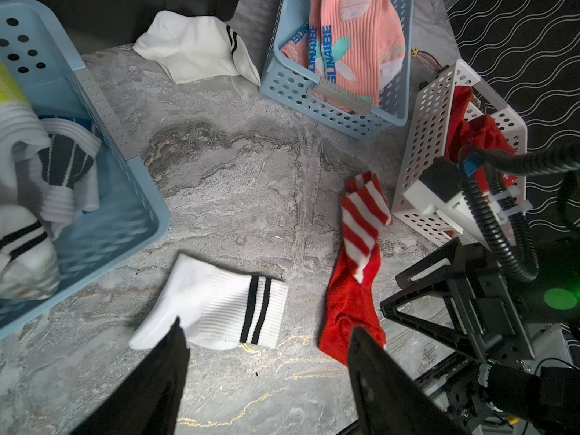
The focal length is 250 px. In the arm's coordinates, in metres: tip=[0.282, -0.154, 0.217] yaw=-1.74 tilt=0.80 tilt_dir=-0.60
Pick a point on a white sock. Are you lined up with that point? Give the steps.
White sock: pixel (216, 299)
Spot straight below the gripper: (200, 295)
Offset right in the picture ~ 0.018 m
Offset up in the picture ~ -0.005 m
Picture right, in the arm's axes = (cos(yaw), sin(yaw)) = (cos(-1.74), sin(-1.74)) = (-0.168, -0.986)
Picture up, in the arm's axes = (-sin(yaw), cos(yaw)) = (0.986, -0.168)
Move = offset right * picture right + offset up * picture up = 0.018 * (-0.168, -0.986) + (-0.005) * (0.986, -0.168) = (-0.008, -0.017) m
New position = tip + move = (0.282, -0.154) + (-0.008, -0.017) = (0.274, -0.171) m
Distance to move = sqrt((-0.008)**2 + (-0.017)**2) = 0.019 m
Lined up (within 0.02 m)? 0.019 < 0.02, so yes
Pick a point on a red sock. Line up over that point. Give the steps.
Red sock: pixel (351, 311)
Spot straight below the gripper: (200, 295)
Offset right in the picture ~ 0.200 m
Offset up in the picture ~ -0.028 m
Picture right, in the arm's axes = (cos(yaw), sin(yaw)) = (cos(-1.74), sin(-1.74)) = (-0.168, -0.986)
Picture up, in the arm's axes = (-sin(yaw), cos(yaw)) = (0.986, -0.168)
Move = offset right * picture right + offset up * picture up = 0.200 * (-0.168, -0.986) + (-0.028) * (0.986, -0.168) = (-0.061, -0.192) m
New position = tip + move = (0.282, -0.154) + (-0.061, -0.192) = (0.221, -0.346) m
Distance to move = sqrt((-0.061)**2 + (-0.192)**2) = 0.201 m
Already lined up (within 0.02 m)? 0.201 >= 0.02, so no
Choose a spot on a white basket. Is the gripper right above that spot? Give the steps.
White basket: pixel (425, 149)
Spot straight below the gripper: (200, 295)
Offset right in the picture ~ 0.339 m
Offset up in the picture ~ 0.202 m
Picture right, in the arm's axes = (cos(yaw), sin(yaw)) = (cos(-1.74), sin(-1.74)) = (-0.168, -0.986)
Picture up, in the arm's axes = (-sin(yaw), cos(yaw)) = (0.986, -0.168)
Move = offset right * picture right + offset up * picture up = 0.339 * (-0.168, -0.986) + 0.202 * (0.986, -0.168) = (0.142, -0.368) m
New position = tip + move = (0.282, -0.154) + (0.142, -0.368) = (0.424, -0.522) m
Distance to move = sqrt(0.142**2 + (-0.368)**2) = 0.394 m
Lined up (within 0.02 m)? 0.394 >= 0.02, so no
